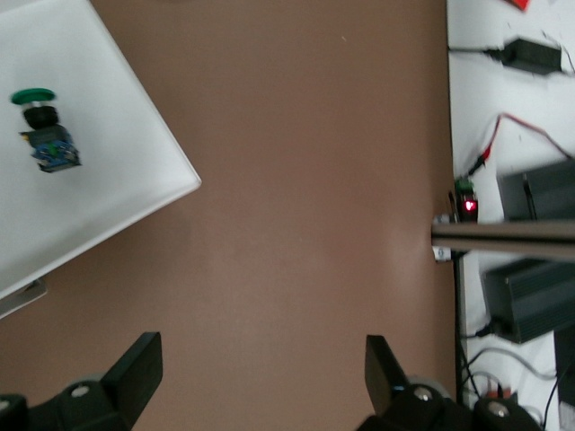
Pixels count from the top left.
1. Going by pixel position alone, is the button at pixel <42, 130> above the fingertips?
Yes
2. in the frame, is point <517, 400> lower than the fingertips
Yes
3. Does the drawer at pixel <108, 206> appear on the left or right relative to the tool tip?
Left
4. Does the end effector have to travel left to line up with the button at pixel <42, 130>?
Yes
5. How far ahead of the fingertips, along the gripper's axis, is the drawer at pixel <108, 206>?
22.9 cm
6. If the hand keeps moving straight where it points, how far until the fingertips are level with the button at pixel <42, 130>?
18.9 cm
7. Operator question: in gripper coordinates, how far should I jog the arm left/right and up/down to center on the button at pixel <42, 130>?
Left by 22.8 cm and up by 12.3 cm
